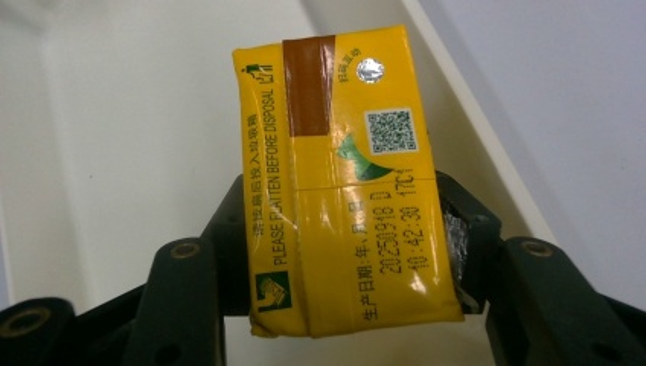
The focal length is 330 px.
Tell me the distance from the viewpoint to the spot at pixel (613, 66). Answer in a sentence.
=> I'd say 178 mm.
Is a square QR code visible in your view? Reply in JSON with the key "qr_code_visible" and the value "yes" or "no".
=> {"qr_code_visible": "yes"}
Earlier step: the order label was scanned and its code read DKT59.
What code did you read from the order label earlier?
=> The order label's code was DKT59.
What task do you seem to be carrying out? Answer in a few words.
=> Picking up a yellow carton
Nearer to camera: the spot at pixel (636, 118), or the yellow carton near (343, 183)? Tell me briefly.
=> the yellow carton near (343, 183)
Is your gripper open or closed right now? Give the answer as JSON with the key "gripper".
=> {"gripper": "closed"}
